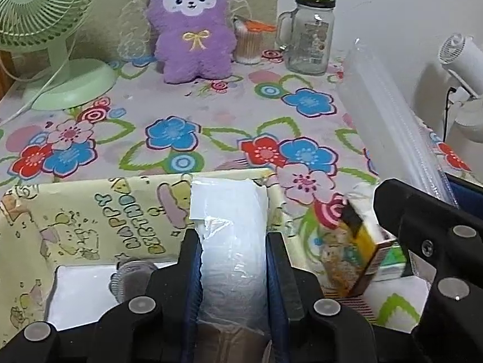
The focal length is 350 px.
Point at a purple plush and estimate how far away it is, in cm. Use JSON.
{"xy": [186, 8], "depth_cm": 53.3}
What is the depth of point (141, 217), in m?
0.237
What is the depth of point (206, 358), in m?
0.079
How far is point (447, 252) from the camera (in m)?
0.074
